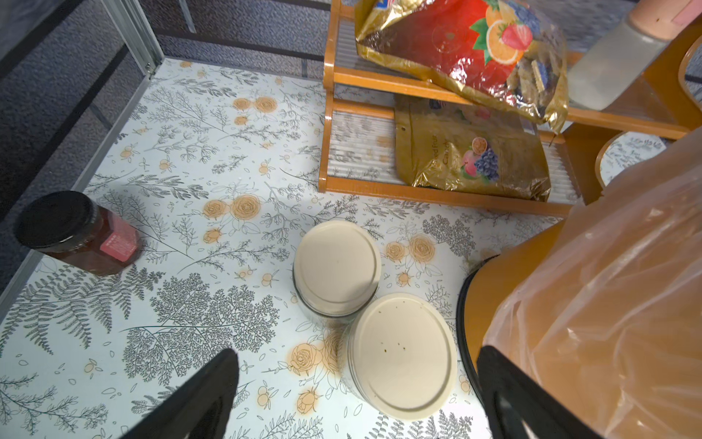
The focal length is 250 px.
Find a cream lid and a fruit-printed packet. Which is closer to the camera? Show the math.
Cream lid: at (337, 267), depth ≈ 21.9 cm
Fruit-printed packet: at (464, 148), depth ≈ 39.6 cm
Comparison: 21.9 < 39.6
Answer: cream lid
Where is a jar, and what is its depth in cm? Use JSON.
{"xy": [64, 226], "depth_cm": 22.1}
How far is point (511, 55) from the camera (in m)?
0.247
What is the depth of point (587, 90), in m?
0.298
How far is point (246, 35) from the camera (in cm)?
46.1
